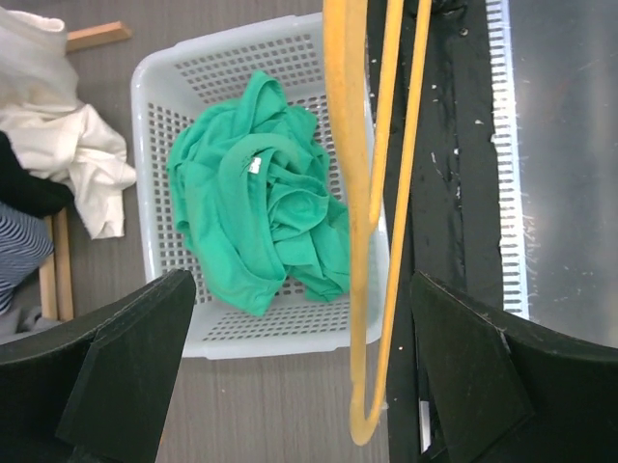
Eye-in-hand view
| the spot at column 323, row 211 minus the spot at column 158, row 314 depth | 30.5 cm. |
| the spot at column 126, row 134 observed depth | 55.3 cm. |
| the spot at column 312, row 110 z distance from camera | 49.3 cm. |
